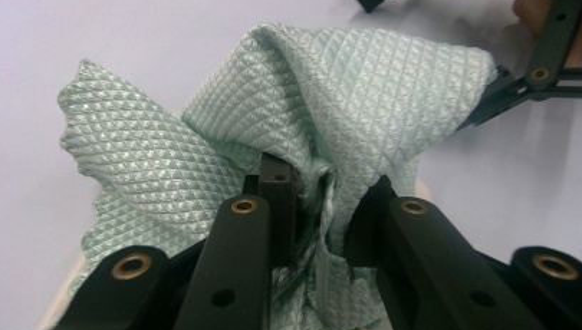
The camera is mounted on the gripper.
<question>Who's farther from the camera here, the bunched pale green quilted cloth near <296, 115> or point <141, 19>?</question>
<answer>Of the bunched pale green quilted cloth near <296, 115> and point <141, 19>, the one with the larger depth is point <141, 19>.</answer>
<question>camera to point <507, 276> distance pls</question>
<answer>Point <507, 276> is at a depth of 60 mm.</answer>
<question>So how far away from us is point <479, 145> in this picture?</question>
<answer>Relative to the camera, point <479, 145> sits at a depth of 163 mm.</answer>
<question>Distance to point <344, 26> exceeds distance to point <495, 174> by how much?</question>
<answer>The front-to-back separation from point <495, 174> back to point <344, 26> is 41 mm.</answer>
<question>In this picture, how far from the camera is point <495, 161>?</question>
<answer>The camera sees point <495, 161> at a depth of 159 mm.</answer>
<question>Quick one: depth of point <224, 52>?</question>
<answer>Looking through the camera, point <224, 52> is about 182 mm away.</answer>
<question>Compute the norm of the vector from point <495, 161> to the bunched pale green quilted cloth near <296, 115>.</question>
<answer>The actual distance between point <495, 161> and the bunched pale green quilted cloth near <296, 115> is close to 128 mm.</answer>
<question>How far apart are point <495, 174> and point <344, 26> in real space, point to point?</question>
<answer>The 3D distance between point <495, 174> and point <344, 26> comes to 123 mm.</answer>
